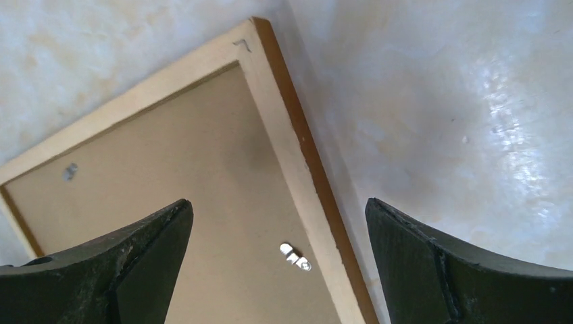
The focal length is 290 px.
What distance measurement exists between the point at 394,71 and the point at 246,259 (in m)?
0.158

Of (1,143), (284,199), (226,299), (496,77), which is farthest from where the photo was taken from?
(1,143)

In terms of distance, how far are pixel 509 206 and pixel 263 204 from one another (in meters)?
0.133

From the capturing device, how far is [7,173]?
27.4 centimetres

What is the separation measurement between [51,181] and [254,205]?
0.675ft

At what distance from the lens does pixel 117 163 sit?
0.224m

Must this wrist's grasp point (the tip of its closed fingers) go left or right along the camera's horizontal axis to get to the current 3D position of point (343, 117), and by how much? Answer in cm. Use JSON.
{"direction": "right", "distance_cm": 3.4}

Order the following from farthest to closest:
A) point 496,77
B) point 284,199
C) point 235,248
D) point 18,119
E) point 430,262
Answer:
point 18,119, point 235,248, point 284,199, point 496,77, point 430,262

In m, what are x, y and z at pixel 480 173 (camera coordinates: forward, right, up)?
(0.138, 0.093, -0.005)

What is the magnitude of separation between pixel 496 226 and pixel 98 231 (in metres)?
0.298

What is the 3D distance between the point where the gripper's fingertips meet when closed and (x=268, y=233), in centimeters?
5.6

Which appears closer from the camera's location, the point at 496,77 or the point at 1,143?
the point at 496,77

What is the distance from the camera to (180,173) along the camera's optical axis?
21.2 centimetres

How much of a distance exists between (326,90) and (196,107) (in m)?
0.087

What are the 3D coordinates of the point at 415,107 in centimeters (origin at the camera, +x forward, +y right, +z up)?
(14.1, 6.2, 2.7)

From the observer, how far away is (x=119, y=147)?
217 millimetres

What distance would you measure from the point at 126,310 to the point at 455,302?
0.092m

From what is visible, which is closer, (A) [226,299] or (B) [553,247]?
(B) [553,247]

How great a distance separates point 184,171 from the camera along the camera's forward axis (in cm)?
21.0

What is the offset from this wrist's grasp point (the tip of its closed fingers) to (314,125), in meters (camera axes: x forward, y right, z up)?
(0.014, 0.019, 0.042)

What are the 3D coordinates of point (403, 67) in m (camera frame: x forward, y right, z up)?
(0.137, 0.055, 0.046)

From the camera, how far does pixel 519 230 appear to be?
139mm

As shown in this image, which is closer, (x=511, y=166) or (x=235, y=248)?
(x=511, y=166)

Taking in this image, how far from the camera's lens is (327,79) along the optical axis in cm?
15.3

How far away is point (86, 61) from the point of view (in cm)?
21.5

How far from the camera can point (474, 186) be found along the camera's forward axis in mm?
141

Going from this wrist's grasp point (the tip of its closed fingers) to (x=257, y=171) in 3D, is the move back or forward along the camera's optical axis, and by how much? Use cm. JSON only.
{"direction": "forward", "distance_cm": 3.7}
